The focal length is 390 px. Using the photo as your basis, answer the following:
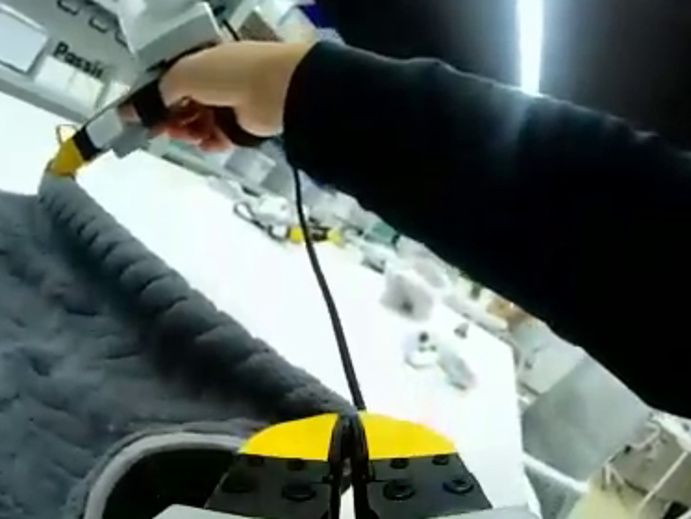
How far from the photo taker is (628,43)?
1857 mm

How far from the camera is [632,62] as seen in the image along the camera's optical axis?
1.990 meters

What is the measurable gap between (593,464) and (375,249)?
106.5 centimetres

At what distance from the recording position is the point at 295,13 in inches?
97.65

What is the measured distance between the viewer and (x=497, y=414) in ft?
1.684

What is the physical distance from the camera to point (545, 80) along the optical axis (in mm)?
2908

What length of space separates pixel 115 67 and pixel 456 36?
9.076 ft

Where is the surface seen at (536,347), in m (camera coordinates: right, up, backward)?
(2.096, -0.984, -3.893)

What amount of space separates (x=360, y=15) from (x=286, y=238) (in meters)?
3.234

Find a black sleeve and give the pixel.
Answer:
(577, 227)

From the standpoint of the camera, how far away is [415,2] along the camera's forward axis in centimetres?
274.1

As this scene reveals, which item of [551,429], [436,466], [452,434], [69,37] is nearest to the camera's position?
[436,466]

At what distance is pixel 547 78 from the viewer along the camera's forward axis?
2860mm

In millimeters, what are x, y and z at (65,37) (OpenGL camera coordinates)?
(-1715, 1330, -1655)

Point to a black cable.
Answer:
[323,286]

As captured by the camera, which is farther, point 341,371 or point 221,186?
point 221,186

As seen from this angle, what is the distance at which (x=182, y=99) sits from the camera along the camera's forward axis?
9.53 inches

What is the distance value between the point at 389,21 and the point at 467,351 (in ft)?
10.928

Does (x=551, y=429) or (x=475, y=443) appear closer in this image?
(x=475, y=443)
